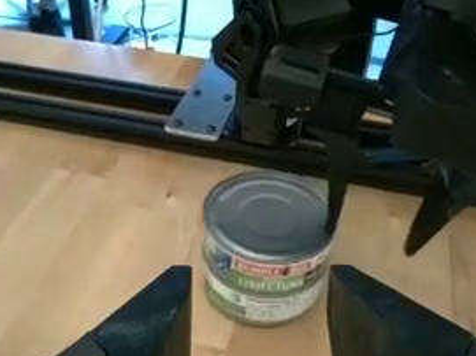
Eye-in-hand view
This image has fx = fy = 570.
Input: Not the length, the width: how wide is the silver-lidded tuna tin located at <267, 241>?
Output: ~2.9 in
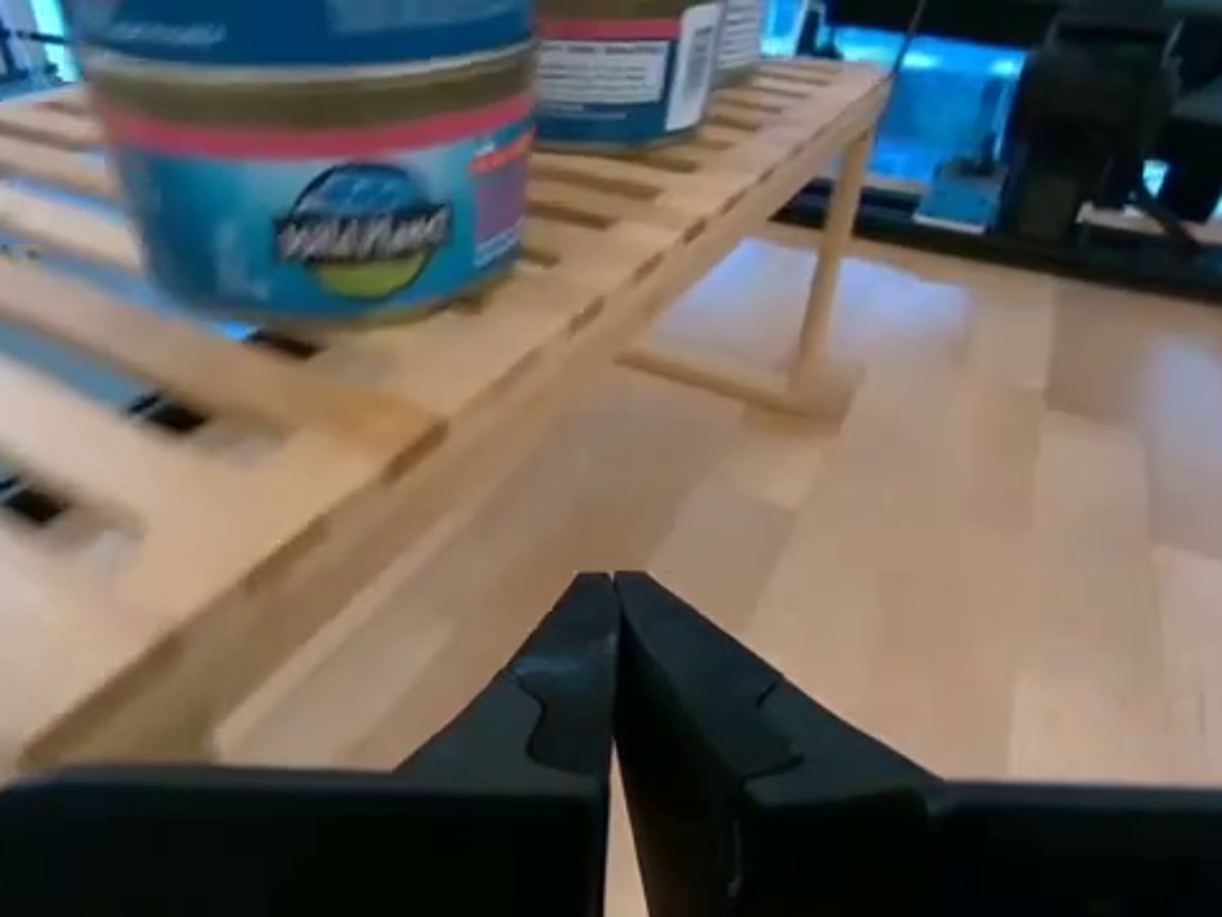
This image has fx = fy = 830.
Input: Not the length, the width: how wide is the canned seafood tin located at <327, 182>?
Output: ~1.6 in
